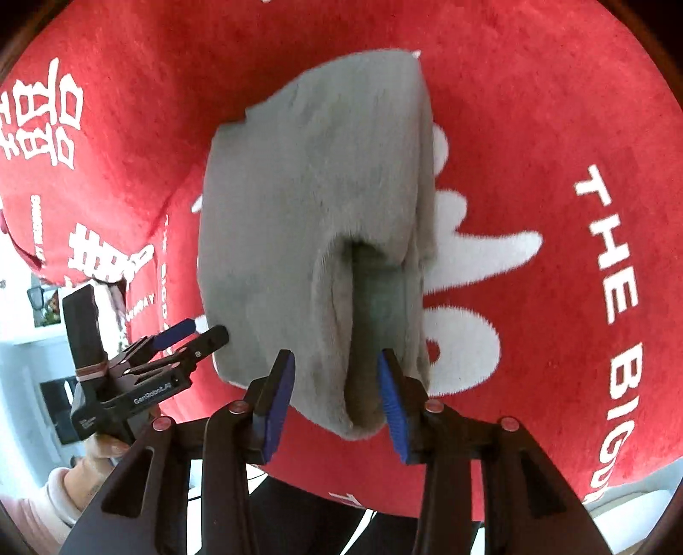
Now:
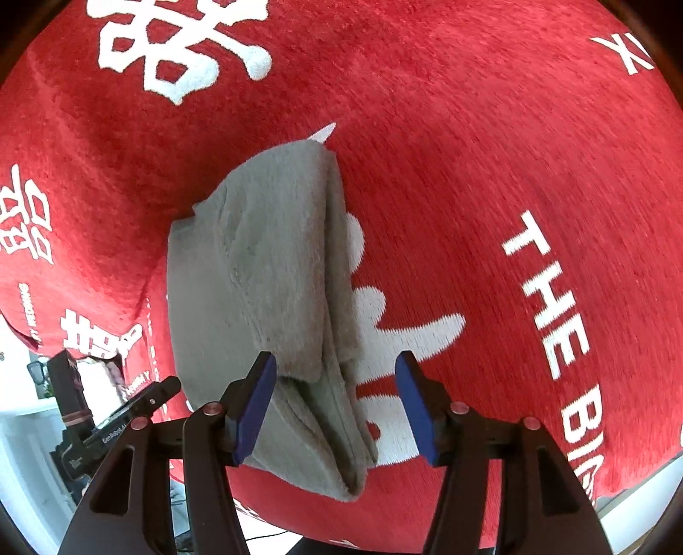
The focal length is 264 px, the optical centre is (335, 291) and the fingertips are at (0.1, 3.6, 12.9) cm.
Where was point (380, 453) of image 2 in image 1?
[433, 380]
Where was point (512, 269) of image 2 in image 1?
[581, 207]
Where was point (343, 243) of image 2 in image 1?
[430, 146]
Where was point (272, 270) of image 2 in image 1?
[359, 150]
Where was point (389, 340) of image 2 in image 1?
[466, 246]
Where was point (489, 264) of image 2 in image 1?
[563, 197]
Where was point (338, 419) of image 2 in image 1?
[401, 321]
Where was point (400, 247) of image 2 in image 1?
[484, 163]
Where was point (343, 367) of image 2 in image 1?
[419, 263]
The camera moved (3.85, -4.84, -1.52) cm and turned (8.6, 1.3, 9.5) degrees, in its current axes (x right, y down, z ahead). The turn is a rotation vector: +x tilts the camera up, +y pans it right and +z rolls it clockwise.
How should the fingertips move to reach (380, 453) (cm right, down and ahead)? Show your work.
In image 1: (433, 380)
Lens distortion: significant, but it mostly cancels in the depth
Without the rotation = (433, 380) rotated by (-8.6, -1.3, -9.5) degrees = (449, 407)
Disparity in x = 449 − 380 = 69 px
Pixels from centre = 449 − 335 = 114 px
Depth = (focal length × move right − pixels from centre × move ahead) / disparity = (264 × 3.85 − 114 × (-1.52)) / 69 = (1016.4 − (-173.28)) / 69 = 1189.68 / 69 = 17.2 cm
Right of the camera ≈ 3.4 cm
Down from the camera ≈ 12.4 cm
From the fingertips = (right, down, depth) − fingertips = (3.4, 12.4, 17.2) − (0.1, 3.6, 12.9) = (3.3, 8.8, 4.3) cm
Would the fingertips close on that exact spot? no
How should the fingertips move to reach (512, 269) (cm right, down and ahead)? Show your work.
In image 1: (581, 207)
Lens distortion: too large to triangulate
Estimated depth ≈ 13.3 cm
Right of the camera ≈ 10.7 cm
Down from the camera ≈ -1.3 cm
From the fingertips = (right, down, depth) − fingertips = (10.7, -1.3, 13.3) − (0.1, 3.6, 12.9) = (10.6, -4.9, 0.4) cm
Would the fingertips close on that exact spot? no
